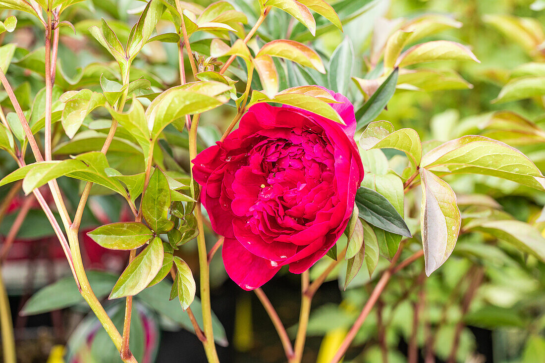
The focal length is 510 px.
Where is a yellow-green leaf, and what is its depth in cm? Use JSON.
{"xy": [436, 53], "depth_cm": 39.8}
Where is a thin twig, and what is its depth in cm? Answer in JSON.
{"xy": [48, 90], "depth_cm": 31.5}
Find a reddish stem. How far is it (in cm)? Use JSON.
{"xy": [368, 306], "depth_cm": 41.3}
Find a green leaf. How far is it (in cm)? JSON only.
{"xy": [438, 220], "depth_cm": 31.0}
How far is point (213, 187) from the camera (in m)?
0.307
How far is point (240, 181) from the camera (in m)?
0.302
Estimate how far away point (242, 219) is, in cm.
31.0
